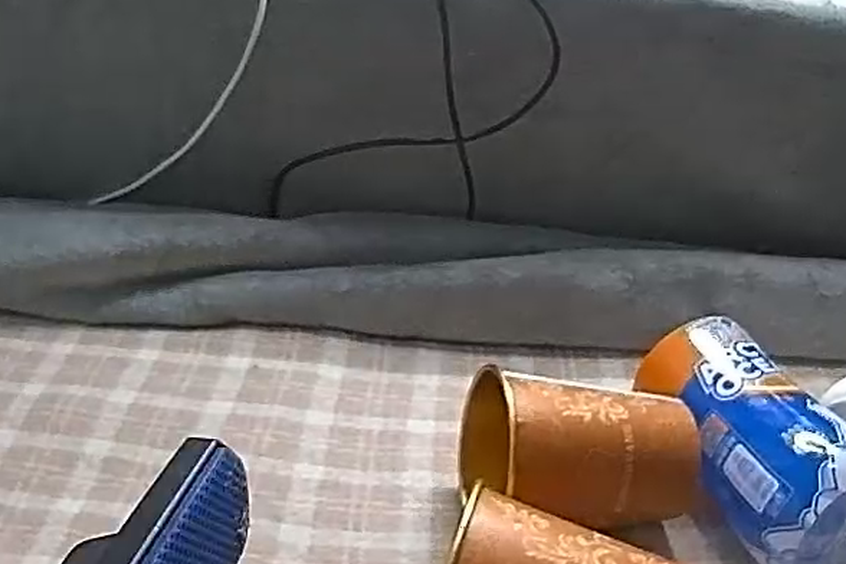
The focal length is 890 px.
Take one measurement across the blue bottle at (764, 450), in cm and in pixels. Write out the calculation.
Physical size: about 6.1 cm
Opposite edges: (705, 494), (826, 406)
Apparent size = sqrt((826 - 705)^2 + (494 - 406)^2) = 150 px
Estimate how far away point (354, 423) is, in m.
0.40
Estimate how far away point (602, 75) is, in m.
0.47
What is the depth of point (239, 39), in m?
0.44
